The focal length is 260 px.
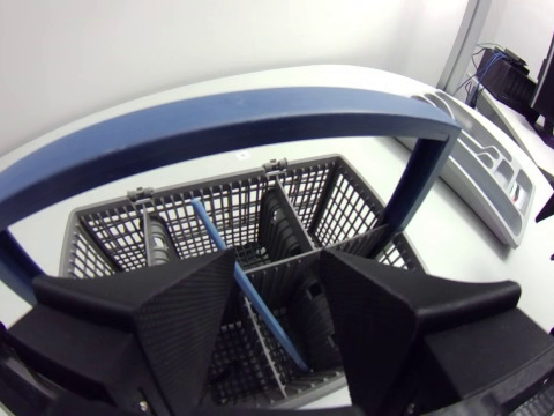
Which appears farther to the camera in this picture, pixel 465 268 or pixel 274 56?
pixel 274 56

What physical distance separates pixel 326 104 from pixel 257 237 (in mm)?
196

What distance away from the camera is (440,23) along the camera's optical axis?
2.454ft

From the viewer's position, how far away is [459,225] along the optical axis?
329 millimetres

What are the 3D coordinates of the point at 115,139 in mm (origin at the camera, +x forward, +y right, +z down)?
(50, -37, -15)

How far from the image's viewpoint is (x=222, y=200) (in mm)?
192

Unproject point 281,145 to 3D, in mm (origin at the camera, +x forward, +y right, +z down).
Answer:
(394, 6, -96)

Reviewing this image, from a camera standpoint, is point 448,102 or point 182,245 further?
point 448,102

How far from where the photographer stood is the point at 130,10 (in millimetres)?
317

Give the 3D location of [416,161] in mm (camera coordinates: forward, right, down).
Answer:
(124, 74, -24)

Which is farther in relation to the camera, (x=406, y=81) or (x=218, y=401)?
(x=406, y=81)

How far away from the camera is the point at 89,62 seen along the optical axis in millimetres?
343

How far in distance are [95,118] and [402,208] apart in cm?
52.7

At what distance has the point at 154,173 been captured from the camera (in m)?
0.33

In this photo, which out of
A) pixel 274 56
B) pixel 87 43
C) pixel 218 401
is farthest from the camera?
pixel 274 56

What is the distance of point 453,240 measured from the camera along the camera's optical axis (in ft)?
1.02

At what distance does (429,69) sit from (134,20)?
1.22 meters

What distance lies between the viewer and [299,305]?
191 millimetres

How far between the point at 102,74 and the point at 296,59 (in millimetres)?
478

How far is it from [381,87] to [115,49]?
2.061 feet

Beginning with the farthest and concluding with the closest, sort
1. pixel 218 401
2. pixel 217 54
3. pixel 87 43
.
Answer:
pixel 217 54 → pixel 87 43 → pixel 218 401

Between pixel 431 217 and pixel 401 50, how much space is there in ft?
2.58

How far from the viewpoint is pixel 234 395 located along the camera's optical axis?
17.7 centimetres
